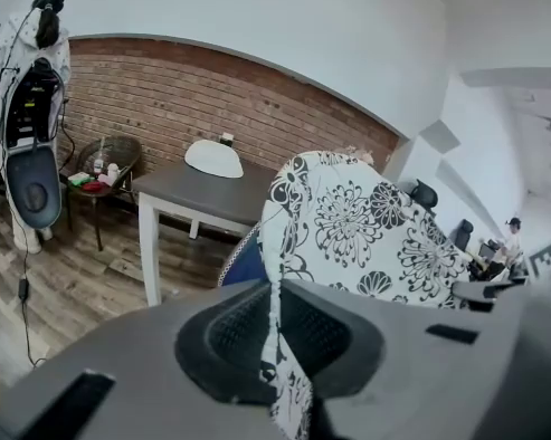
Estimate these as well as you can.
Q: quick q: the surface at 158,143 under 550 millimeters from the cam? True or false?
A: False
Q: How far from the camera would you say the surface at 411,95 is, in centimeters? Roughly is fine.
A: About 89 centimeters
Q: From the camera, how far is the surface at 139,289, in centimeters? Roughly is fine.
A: About 85 centimeters
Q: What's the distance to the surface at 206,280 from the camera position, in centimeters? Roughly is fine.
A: About 113 centimeters
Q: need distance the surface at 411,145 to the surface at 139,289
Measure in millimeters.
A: About 2188 millimeters
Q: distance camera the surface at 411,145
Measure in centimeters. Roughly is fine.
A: About 105 centimeters
